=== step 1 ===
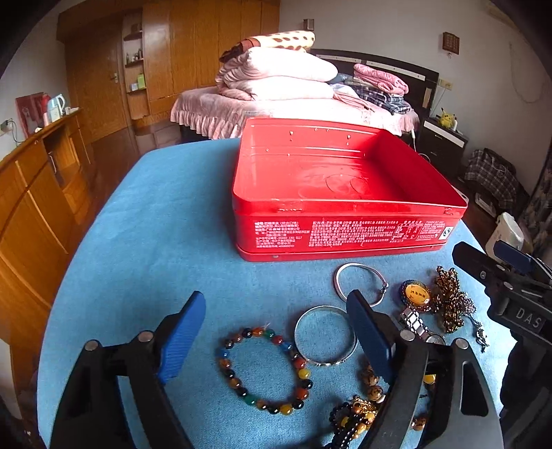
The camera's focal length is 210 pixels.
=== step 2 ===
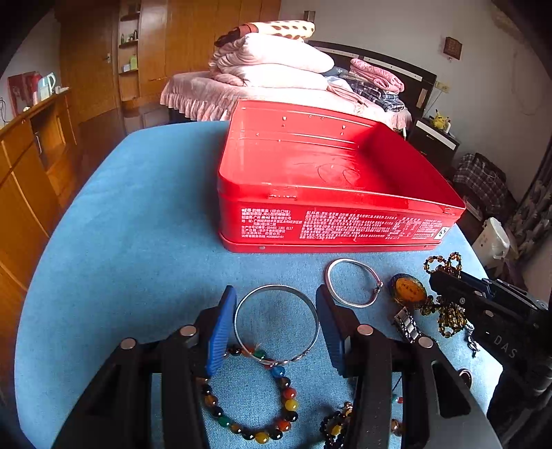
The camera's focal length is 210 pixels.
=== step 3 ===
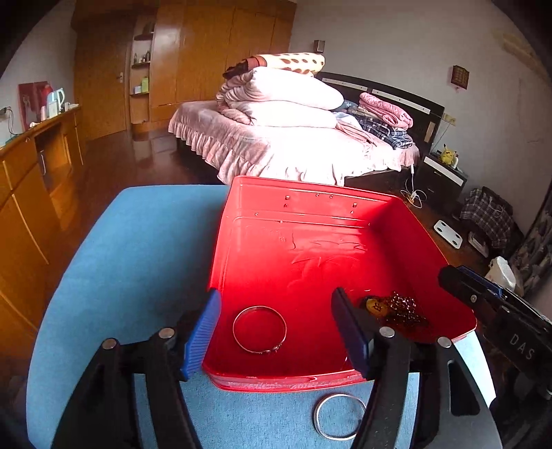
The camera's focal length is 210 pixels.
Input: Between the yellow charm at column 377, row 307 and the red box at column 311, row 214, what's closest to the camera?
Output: The closer one is the yellow charm.
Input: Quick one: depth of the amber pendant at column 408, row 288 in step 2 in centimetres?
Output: The depth is 16 centimeters.
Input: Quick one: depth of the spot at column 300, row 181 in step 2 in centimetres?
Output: Around 25 centimeters.
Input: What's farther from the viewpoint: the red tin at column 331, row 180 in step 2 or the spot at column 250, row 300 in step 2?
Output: It would be the red tin at column 331, row 180 in step 2.
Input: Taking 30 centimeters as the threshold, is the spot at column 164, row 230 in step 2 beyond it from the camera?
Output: no
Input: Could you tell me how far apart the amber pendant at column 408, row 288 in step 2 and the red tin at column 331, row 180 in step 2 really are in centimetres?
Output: Estimated: 17 centimeters.
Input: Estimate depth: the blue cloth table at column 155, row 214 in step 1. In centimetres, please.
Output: Roughly 24 centimeters from the viewpoint.
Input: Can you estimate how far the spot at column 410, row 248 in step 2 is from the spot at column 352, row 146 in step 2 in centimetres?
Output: Approximately 23 centimeters.
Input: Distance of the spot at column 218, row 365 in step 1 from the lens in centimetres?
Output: Looks like 13 centimeters.
